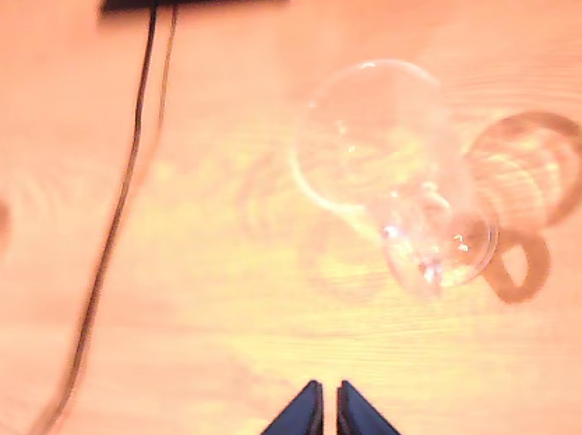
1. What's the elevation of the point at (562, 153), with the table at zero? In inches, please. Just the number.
0.0
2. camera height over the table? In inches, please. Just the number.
12.1
